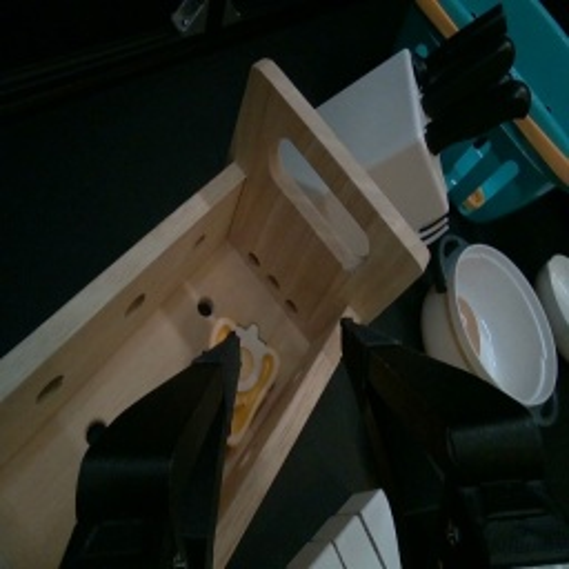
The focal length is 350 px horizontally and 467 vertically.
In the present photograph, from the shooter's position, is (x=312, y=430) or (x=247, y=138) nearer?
(x=247, y=138)

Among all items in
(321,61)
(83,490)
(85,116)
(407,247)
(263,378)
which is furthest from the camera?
(321,61)

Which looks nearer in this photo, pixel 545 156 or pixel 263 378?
pixel 263 378

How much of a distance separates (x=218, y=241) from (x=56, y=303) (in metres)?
0.109

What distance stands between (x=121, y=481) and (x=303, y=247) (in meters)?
0.166

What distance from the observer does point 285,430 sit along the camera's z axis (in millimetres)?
176

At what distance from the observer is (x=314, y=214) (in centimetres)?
21.1

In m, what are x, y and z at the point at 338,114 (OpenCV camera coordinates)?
(0.038, -0.094, 0.250)

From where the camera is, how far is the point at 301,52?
40.4cm

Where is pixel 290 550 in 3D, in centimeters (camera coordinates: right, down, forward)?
(0.3, 12.7, 22.3)

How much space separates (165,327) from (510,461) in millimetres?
203

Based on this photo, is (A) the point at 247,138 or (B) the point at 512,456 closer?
(B) the point at 512,456

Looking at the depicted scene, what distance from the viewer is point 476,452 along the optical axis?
7.1 centimetres

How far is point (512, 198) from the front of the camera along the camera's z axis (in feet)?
1.199

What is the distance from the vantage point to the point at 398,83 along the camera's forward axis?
226mm

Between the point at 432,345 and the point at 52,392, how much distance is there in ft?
0.910

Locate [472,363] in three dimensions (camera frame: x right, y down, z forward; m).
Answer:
(0.146, 0.044, 0.270)

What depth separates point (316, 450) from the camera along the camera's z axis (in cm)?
25.2

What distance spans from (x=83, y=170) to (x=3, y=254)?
6.9cm

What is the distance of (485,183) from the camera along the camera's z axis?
0.368m

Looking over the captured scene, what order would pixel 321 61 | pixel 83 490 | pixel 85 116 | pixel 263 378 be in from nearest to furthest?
pixel 83 490 → pixel 263 378 → pixel 85 116 → pixel 321 61

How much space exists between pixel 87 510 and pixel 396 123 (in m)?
0.211

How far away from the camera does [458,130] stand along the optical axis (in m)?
0.201
